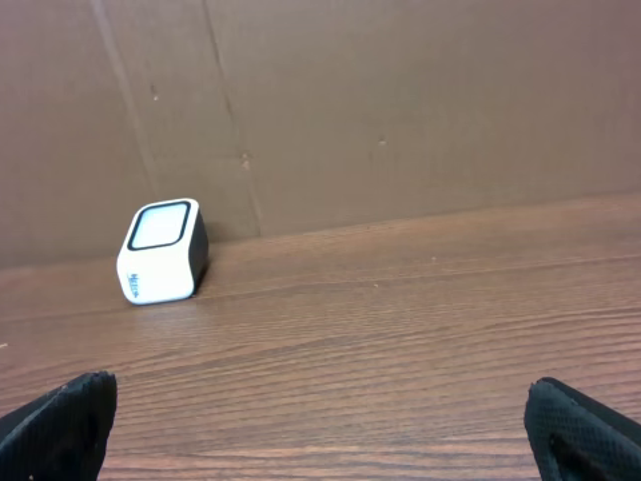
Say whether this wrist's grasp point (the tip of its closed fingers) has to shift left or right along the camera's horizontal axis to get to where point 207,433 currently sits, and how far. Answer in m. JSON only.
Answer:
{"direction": "left", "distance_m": 0.086}

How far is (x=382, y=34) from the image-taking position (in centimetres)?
53.2

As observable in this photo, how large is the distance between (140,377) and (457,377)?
0.285m

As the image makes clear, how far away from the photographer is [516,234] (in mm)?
532

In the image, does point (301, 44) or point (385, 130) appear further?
point (385, 130)

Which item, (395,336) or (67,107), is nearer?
(395,336)

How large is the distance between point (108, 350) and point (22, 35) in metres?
0.435

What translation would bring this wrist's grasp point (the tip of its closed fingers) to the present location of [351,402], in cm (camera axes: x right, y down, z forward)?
(2.5, 9.1, 24.0)

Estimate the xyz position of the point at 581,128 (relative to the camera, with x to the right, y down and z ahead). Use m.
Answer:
(0.343, -0.146, 0.563)

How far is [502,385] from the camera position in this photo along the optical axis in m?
0.324

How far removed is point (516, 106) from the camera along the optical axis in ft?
1.827

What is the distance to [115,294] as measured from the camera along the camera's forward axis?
1.854 feet

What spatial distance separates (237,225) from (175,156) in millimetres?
132

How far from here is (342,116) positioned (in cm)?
57.9

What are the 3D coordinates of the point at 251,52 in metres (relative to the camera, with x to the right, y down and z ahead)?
(-0.088, -0.241, 0.552)

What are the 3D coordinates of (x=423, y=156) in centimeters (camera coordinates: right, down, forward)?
(14.2, -11.5, 59.4)

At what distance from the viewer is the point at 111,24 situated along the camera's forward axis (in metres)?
0.549

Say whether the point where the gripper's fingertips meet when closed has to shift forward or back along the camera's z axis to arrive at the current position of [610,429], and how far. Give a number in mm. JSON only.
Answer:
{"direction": "back", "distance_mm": 26}

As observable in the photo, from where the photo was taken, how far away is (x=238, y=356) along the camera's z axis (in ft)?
1.346

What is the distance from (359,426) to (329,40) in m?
0.447

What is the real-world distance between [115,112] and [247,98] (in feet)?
0.622

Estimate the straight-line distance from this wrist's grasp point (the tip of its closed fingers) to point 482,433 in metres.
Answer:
0.244

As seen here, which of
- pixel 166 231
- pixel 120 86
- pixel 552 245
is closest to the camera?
pixel 552 245

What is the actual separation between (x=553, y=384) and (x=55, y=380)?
46.9 centimetres

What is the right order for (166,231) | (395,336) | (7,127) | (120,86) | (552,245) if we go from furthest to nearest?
(7,127) → (120,86) → (166,231) → (552,245) → (395,336)

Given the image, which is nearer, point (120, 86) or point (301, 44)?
point (301, 44)

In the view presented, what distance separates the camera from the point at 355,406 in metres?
0.331
